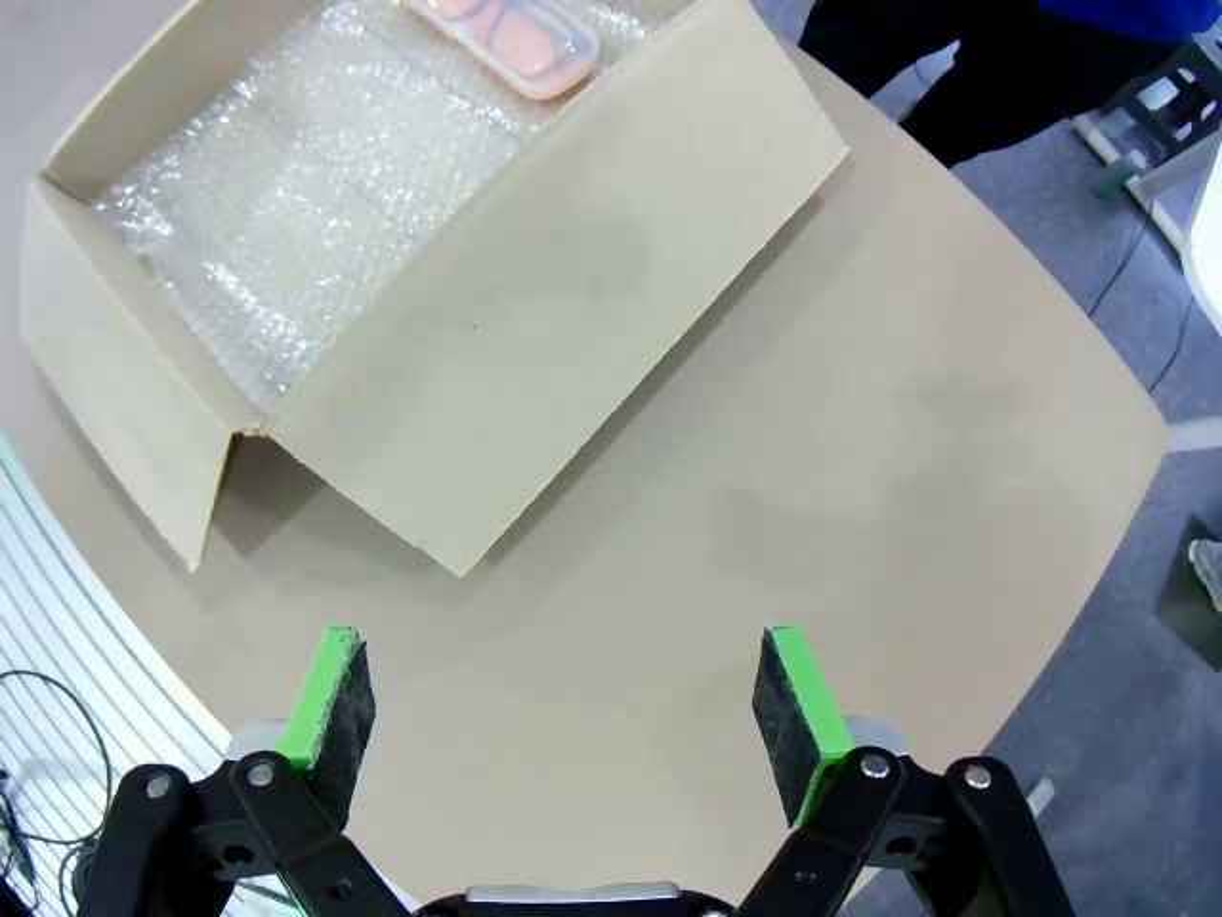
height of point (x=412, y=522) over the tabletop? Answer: It's 0.052 meters up.
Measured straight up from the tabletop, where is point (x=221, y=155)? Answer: It's 0.016 meters up.
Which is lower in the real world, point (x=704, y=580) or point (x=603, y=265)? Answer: It's point (x=704, y=580).
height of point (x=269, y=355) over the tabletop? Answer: It's 0.023 meters up.
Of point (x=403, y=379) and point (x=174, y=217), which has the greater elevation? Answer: Point (x=403, y=379) is higher.
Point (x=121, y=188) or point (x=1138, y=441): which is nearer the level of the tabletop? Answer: Point (x=1138, y=441) is lower.
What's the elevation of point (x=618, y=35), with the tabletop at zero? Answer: It's 0.031 meters up.
